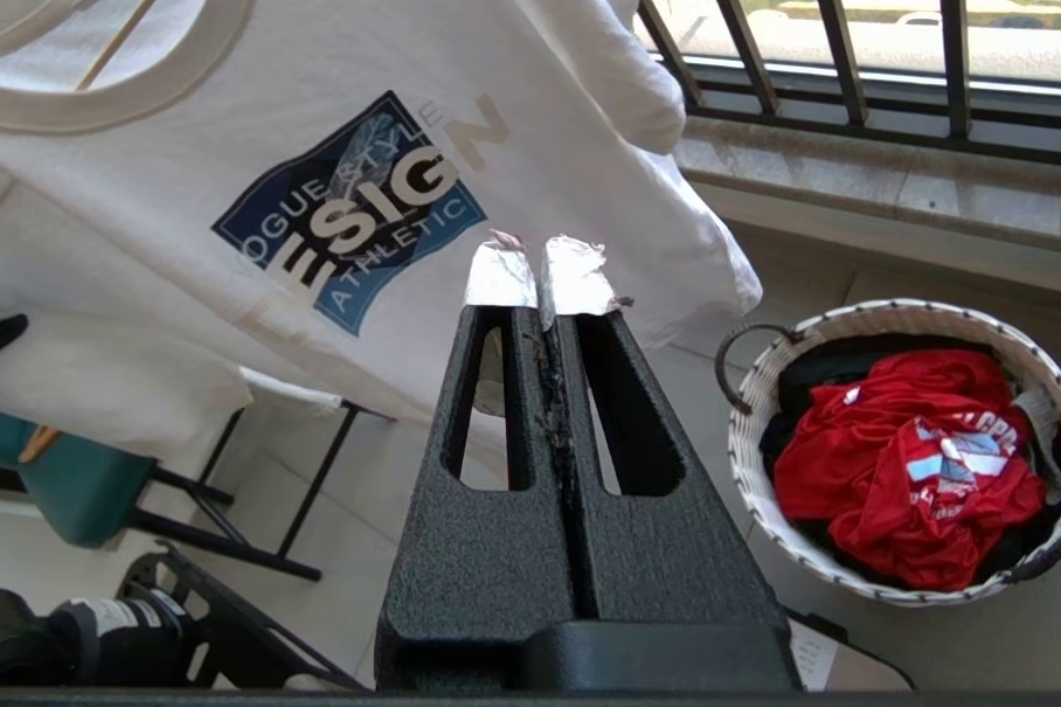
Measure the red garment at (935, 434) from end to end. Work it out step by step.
Real size ~ 28.6 cm
Edge pixels: (859, 560), (984, 354)
Apparent size = sqrt((984 - 859)**2 + (560 - 354)**2) = 241 px
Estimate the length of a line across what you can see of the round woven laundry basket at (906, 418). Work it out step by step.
Real size ~ 35.4 cm
Edge pixels: (883, 301), (943, 604)
Apparent size = sqrt((943 - 883)**2 + (604 - 301)**2) = 309 px
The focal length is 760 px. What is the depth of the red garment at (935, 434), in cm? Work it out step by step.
Depth = focal length * real size / apparent size = 760 * 28.6 / 241 = 90.2 cm
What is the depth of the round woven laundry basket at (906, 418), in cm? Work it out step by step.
Depth = focal length * real size / apparent size = 760 * 35.4 / 309 = 87.1 cm
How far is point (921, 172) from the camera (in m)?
1.020
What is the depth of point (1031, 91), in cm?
93.1
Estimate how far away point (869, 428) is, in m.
0.885
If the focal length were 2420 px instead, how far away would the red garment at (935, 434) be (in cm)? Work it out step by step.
Depth = focal length * real size / apparent size = 2420 * 28.6 / 241 = 287.2 cm
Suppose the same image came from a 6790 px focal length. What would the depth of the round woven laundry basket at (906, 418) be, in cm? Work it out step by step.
Depth = focal length * real size / apparent size = 6790 * 35.4 / 309 = 777.9 cm
